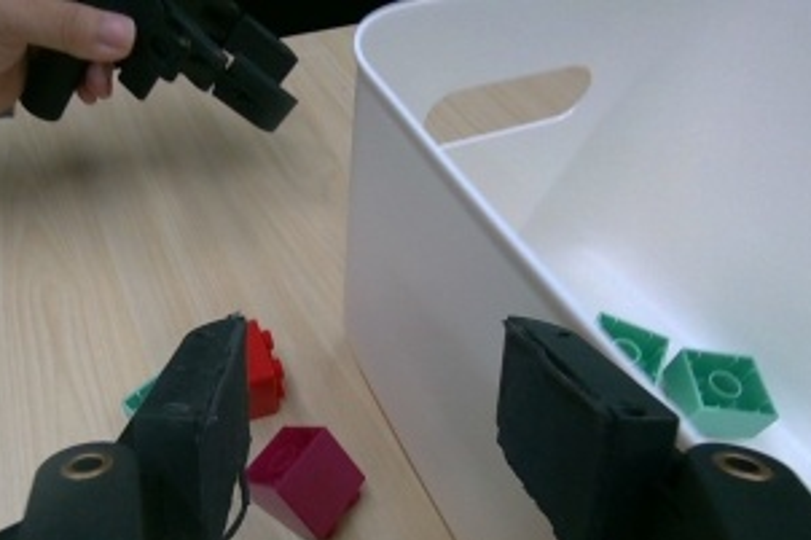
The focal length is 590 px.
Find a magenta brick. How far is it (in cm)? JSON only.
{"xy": [307, 476], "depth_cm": 21.5}
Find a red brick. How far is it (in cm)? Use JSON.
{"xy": [261, 369], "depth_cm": 24.0}
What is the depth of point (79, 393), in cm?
26.5
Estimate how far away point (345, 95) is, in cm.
42.7
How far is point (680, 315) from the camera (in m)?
0.286
